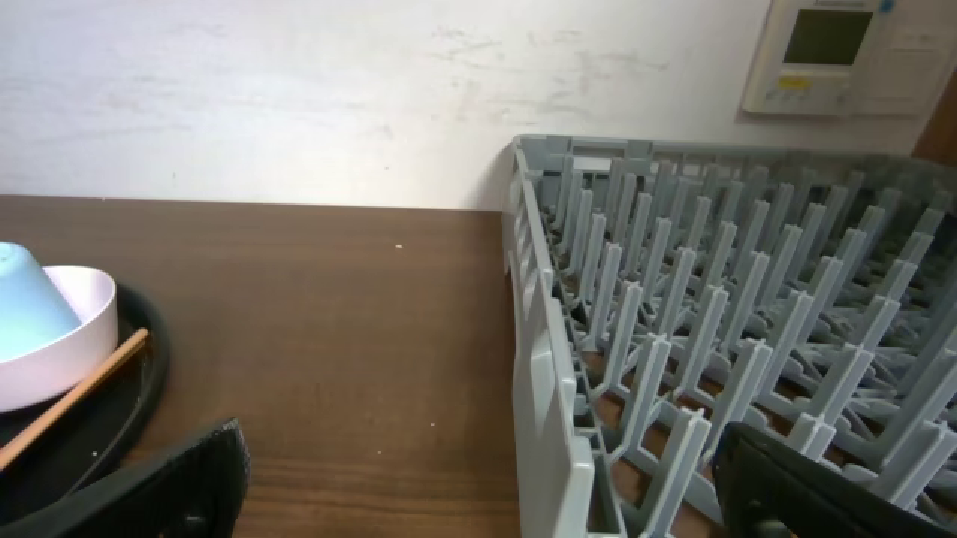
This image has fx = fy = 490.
gripper pushed 8.4 cm where it points... still short of the black tray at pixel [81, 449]? Yes
Does the hand have to go higher or lower in its camera image to point at the black tray? Reply in plain English. Shift down, then it points at the black tray.
Measure the sideways offset of the black tray from the jaws. Reply in plain English. That's 23.3 cm left.
Distance between end-effector fingertips and the light blue cup? Reply in plain English. Close to 34.6 cm.
